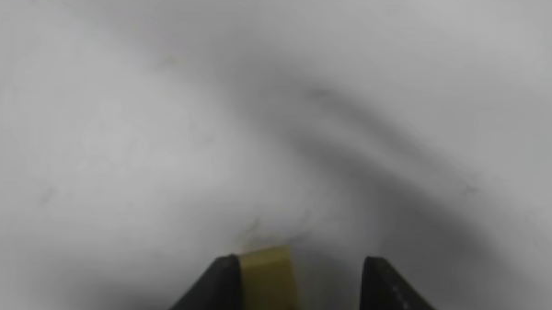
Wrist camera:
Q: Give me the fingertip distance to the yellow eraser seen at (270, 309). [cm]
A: 1.1 centimeters
